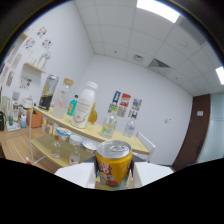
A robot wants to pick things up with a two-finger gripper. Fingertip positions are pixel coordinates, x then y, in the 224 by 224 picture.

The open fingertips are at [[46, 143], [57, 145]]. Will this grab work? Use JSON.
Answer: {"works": false, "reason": "slips"}

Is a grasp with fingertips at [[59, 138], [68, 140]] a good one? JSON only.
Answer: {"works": false, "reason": "misses"}

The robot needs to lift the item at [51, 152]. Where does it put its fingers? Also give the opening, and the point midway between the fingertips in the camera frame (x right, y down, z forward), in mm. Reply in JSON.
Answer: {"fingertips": [[49, 141], [61, 144]], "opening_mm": 50, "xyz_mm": [-214, 116, 268]}

